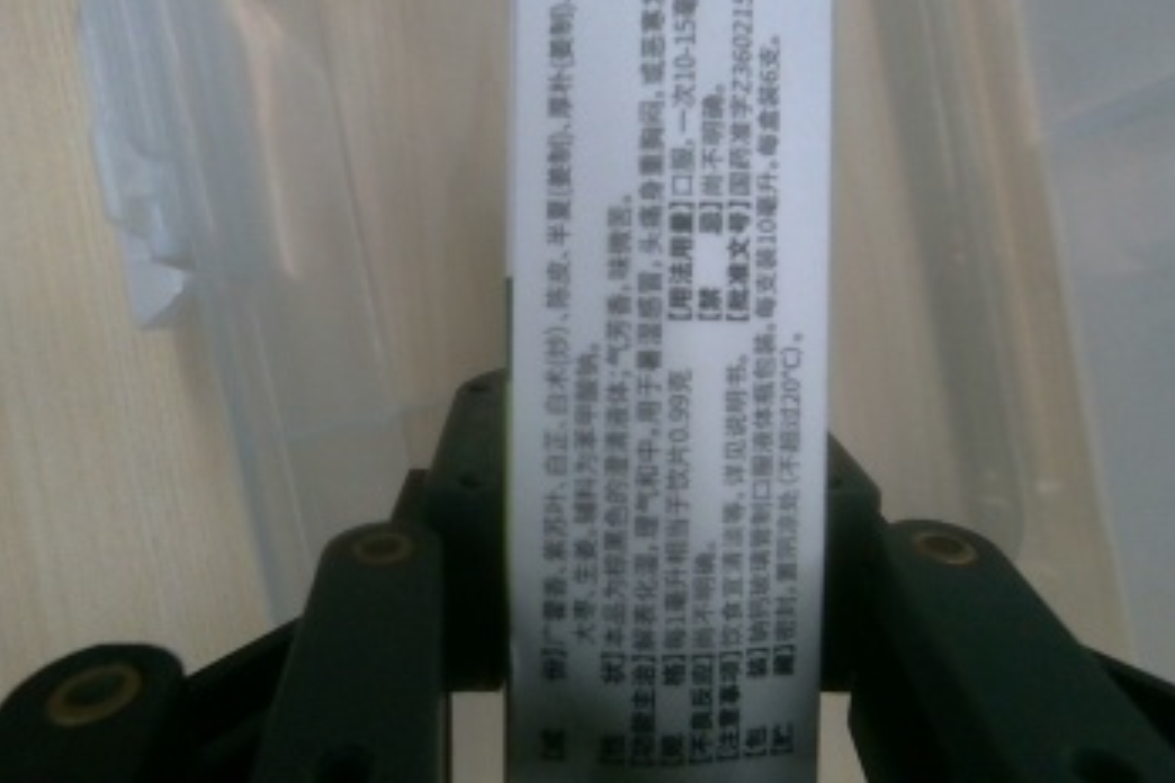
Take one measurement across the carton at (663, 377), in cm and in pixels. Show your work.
True size ≈ 3.1 cm
Edge pixels: (511, 376), (822, 379)
Size in the image = √((822 − 511)² + (379 − 376)²) = 311 px
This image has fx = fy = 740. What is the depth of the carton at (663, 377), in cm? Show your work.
Depth = focal length × true size ÷ size in the image = 740 × 3.1 ÷ 311 = 7.4 cm
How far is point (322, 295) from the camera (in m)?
0.210
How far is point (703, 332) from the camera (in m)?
0.070
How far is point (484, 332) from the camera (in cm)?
21.1
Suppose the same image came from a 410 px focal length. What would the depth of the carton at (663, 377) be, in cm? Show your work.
Depth = focal length × true size ÷ size in the image = 410 × 3.1 ÷ 311 = 4.1 cm
